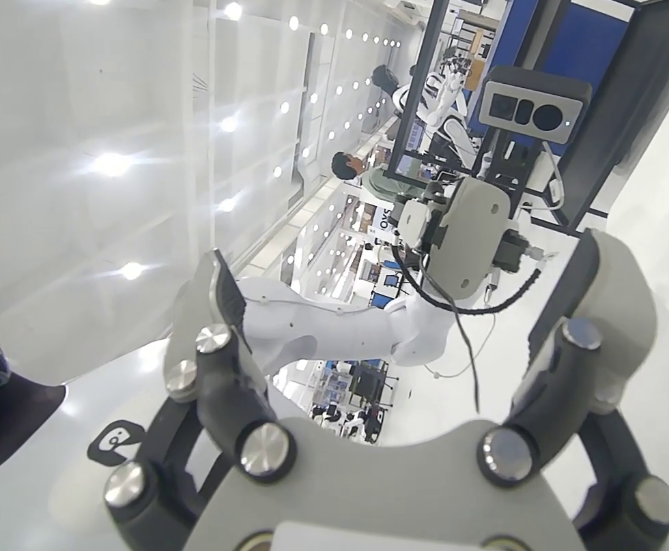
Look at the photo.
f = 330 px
The 3D distance between the surface at column 639, row 400 and the surface at column 563, row 401 comes to 44 cm.
The distance from the camera to the surface at column 491, row 238 minus the distance to the surface at column 236, row 299 comes out to 10 cm.
In camera coordinates, the surface at column 130, row 470 has a depth of 8 cm.
The depth of the surface at column 639, row 400 is 35 cm.
In this image, the surface at column 584, row 143 is behind the surface at column 509, row 136 by roughly 84 cm.
The depth at the surface at column 563, row 401 is 6 cm.
Between the surface at column 130, row 470 and the surface at column 491, row 238, the distance is 21 cm.
The surface at column 584, row 143 and the surface at column 236, row 299 are 146 cm apart.
